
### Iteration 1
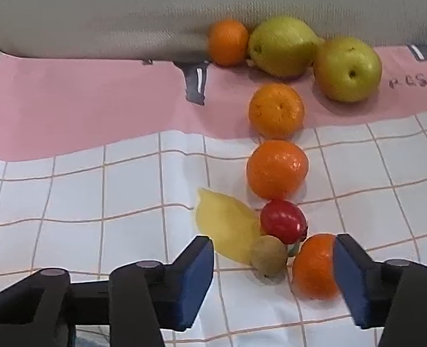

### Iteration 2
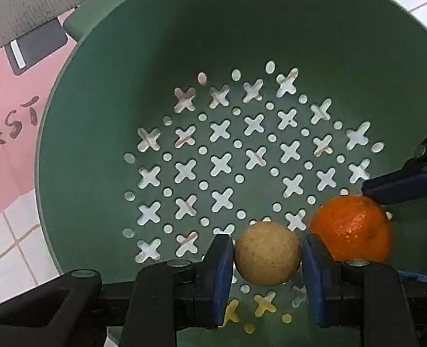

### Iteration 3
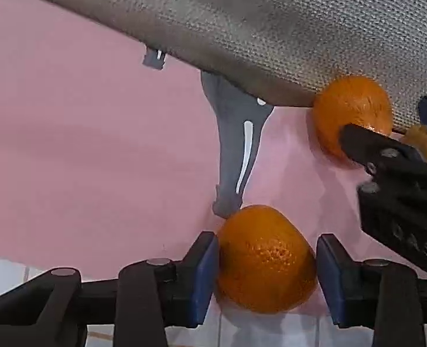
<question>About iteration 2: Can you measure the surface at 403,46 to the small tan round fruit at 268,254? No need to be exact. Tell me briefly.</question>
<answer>Looks like 0.13 m.</answer>
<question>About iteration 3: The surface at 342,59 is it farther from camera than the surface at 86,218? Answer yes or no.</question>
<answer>yes</answer>

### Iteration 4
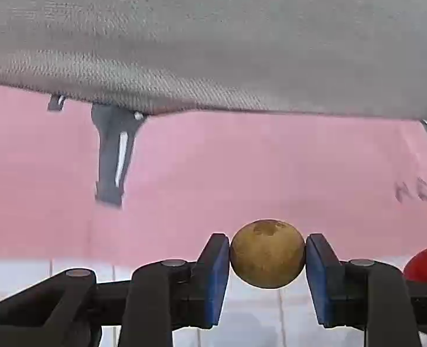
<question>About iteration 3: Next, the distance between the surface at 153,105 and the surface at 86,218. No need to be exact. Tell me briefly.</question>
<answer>About 0.06 m.</answer>
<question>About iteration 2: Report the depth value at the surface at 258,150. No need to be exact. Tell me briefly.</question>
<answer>That's 0.24 m.</answer>
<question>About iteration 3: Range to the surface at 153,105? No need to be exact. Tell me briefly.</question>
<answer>The depth is 0.20 m.</answer>
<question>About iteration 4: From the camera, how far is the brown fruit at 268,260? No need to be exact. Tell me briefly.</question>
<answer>It's 0.13 m away.</answer>
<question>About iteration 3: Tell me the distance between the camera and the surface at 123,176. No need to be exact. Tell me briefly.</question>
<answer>I'd estimate 0.18 m.</answer>
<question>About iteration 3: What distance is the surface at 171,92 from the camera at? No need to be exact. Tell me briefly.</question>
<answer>0.21 m, roughly.</answer>
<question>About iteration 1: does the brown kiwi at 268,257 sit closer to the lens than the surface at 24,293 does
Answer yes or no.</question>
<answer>no</answer>
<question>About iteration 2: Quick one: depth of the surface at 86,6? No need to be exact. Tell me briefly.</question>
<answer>Looks like 0.18 m.</answer>
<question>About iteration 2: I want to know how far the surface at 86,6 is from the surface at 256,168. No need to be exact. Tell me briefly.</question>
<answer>0.12 m or so.</answer>
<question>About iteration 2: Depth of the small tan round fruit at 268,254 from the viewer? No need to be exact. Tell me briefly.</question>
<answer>Looks like 0.14 m.</answer>
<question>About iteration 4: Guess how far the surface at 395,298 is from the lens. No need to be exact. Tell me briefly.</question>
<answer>Approximately 0.08 m.</answer>
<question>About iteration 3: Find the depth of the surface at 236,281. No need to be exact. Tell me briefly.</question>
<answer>About 0.14 m from the camera.</answer>
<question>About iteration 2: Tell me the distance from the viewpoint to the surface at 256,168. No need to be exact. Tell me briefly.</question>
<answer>Close to 0.24 m.</answer>
